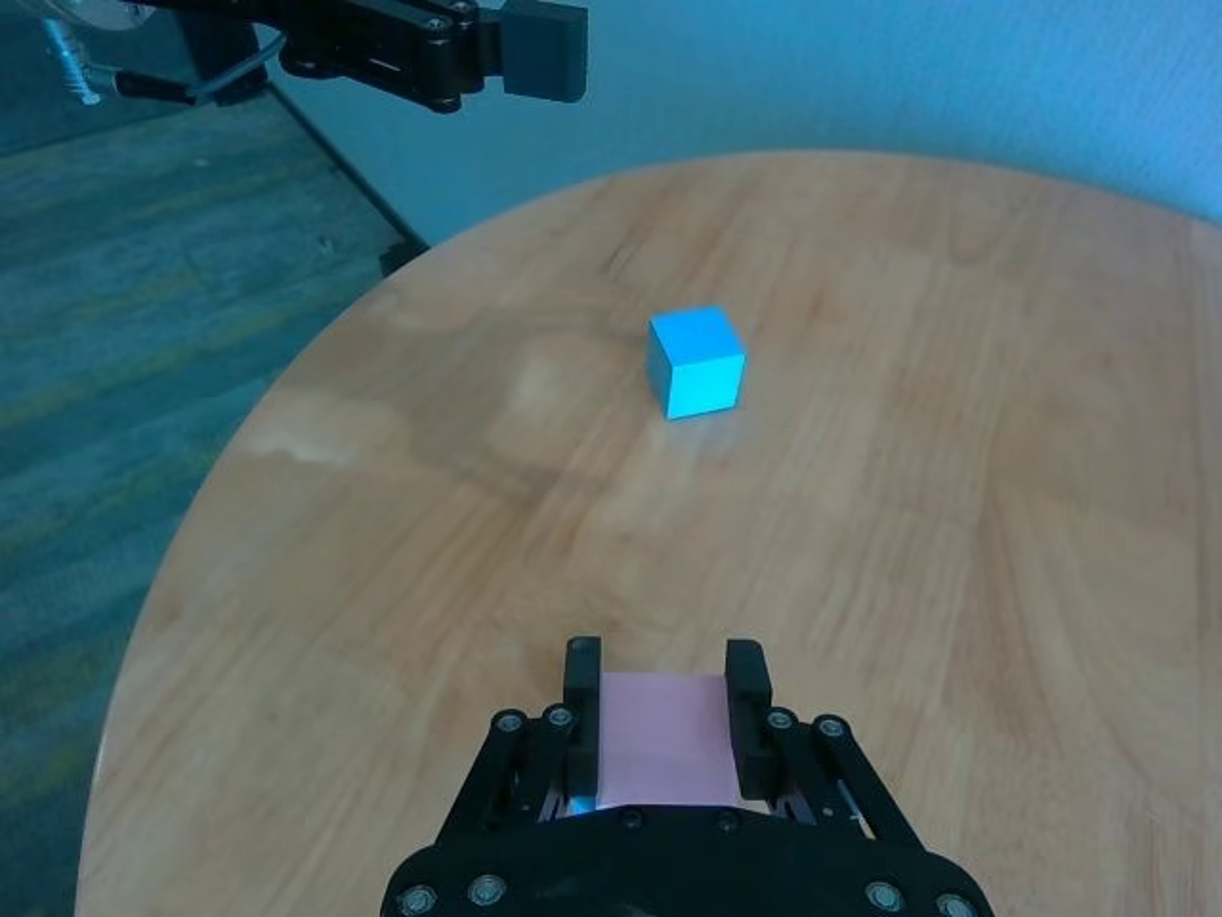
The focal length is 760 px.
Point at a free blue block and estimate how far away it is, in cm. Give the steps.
Location: (697, 354)
Opposite edges: (688, 310), (704, 412)
Size in pixels = √((704 - 688)² + (412 - 310)²) = 103 px
Actual size ≈ 4.2 cm
Distance from the camera = focal length × actual size / size in pixels = 760 × 4.2 / 103 = 31.0 cm
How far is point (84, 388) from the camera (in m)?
1.321
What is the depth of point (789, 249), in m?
0.390
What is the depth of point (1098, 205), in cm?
42.2
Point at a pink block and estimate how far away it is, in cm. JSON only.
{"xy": [663, 736], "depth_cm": 16.2}
